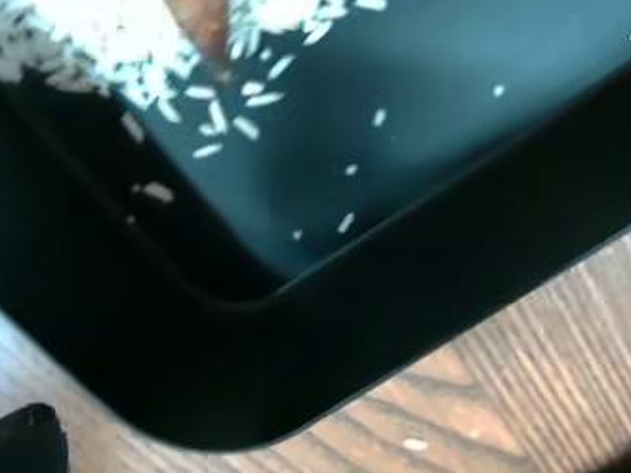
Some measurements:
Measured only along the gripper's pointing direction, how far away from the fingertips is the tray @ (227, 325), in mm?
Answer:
The tray @ (227, 325): 54 mm.
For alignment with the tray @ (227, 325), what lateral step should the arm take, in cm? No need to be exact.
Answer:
Approximately 3 cm to the left.
